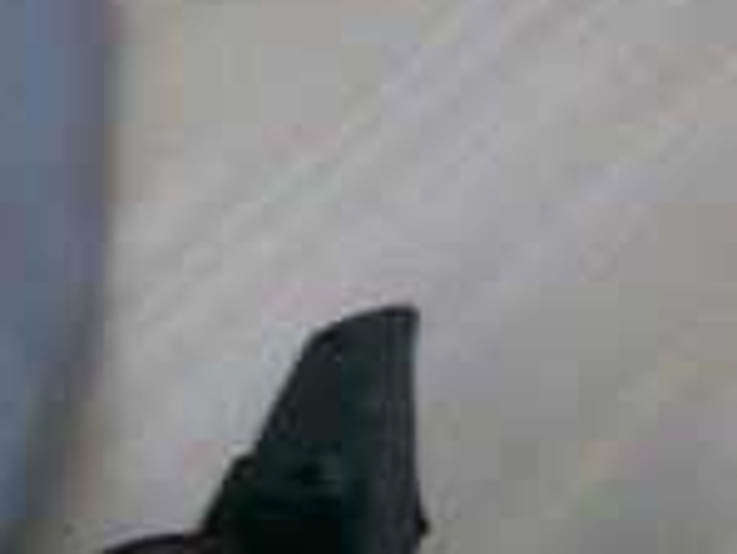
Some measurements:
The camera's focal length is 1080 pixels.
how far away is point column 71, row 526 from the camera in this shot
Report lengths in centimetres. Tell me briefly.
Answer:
Point column 71, row 526 has a depth from the camera of 13.9 centimetres.
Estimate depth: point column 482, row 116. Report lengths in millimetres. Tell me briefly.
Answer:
Relative to the camera, point column 482, row 116 sits at a depth of 174 millimetres.
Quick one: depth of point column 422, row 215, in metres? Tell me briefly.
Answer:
Seen from the camera, point column 422, row 215 lies at a depth of 0.164 metres.
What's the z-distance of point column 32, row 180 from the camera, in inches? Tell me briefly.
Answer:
From the viewpoint of this photo, point column 32, row 180 is 6.0 inches away.
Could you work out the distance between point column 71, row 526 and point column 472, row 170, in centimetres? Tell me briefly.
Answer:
The estimated distance from point column 472, row 170 to point column 71, row 526 is 7.7 centimetres.
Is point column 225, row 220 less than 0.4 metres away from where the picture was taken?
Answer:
Yes.
